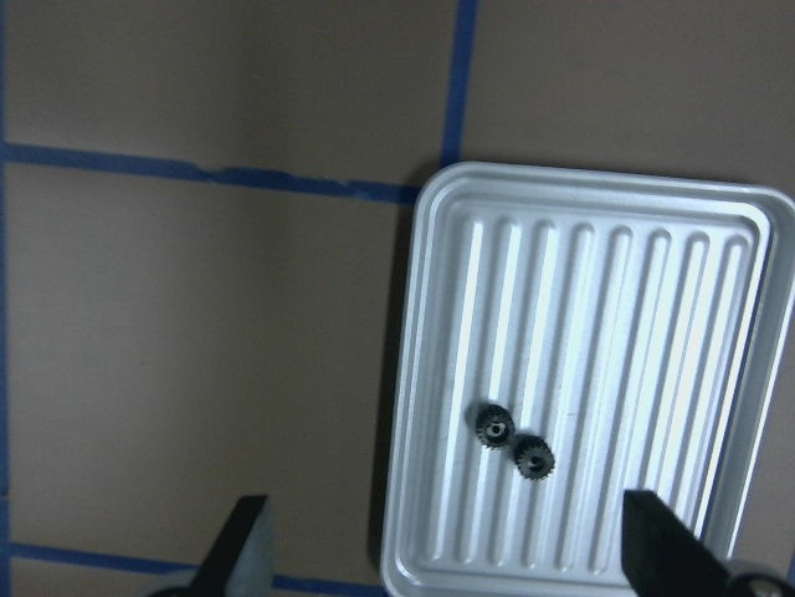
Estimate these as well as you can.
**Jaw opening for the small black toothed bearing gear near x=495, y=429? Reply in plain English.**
Side to side, the width of the small black toothed bearing gear near x=495, y=429 is about 0.8 in.

